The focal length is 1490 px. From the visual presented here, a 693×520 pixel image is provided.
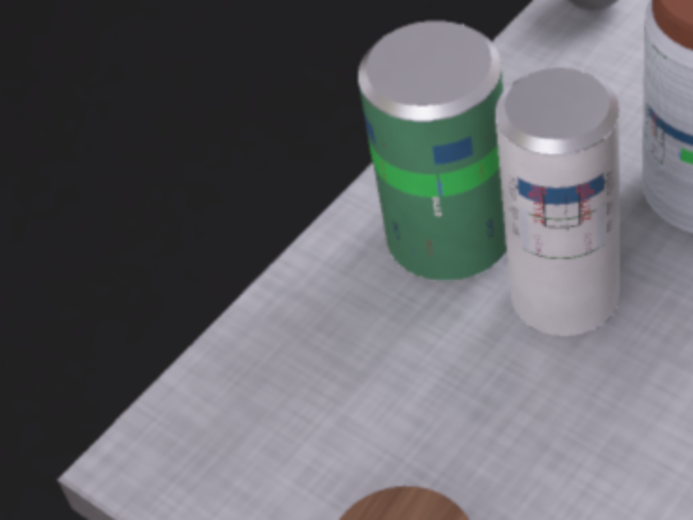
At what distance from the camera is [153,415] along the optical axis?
0.73 metres

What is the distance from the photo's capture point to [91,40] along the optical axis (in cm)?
235.4

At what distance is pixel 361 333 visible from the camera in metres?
0.74

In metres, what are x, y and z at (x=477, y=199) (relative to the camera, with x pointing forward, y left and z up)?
(0.711, -0.063, 0.029)

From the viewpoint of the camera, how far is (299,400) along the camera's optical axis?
0.72m

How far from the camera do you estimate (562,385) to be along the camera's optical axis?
2.312 ft

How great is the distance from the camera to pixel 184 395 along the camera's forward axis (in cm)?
73.2

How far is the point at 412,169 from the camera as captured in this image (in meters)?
0.69

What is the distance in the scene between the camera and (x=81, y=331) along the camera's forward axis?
6.451 ft

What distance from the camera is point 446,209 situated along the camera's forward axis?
0.71 m
